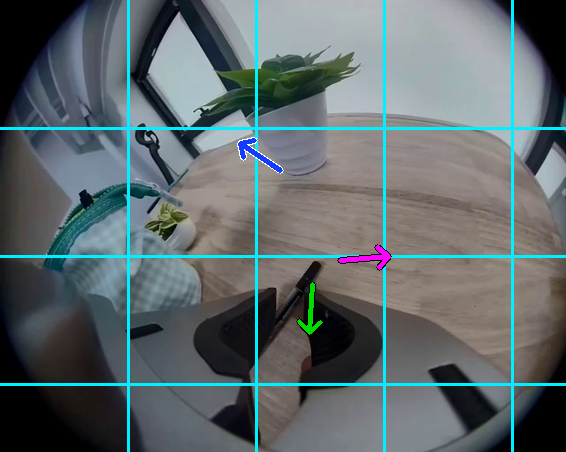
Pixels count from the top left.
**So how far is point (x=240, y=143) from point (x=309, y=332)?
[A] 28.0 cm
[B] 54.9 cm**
B

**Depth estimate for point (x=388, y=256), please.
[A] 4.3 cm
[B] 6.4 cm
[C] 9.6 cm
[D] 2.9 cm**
C

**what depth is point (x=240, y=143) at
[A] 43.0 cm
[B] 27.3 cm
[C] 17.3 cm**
A

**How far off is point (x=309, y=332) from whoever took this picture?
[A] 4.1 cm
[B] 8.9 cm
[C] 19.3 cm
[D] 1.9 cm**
B

